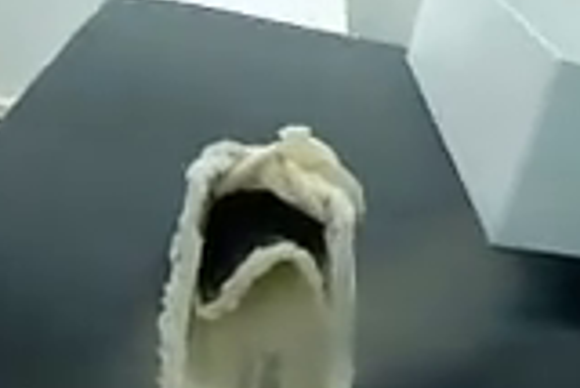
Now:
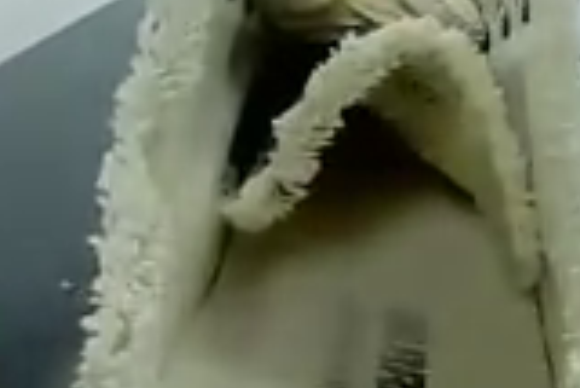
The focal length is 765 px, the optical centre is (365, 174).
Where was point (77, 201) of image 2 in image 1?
[97, 256]
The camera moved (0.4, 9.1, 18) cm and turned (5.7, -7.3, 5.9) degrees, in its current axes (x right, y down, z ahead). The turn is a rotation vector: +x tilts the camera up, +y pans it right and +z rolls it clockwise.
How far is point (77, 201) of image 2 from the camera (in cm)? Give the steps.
Same point in image 1: (97, 256)
Lens distortion: too large to triangulate
Depth ≈ 23.9 cm
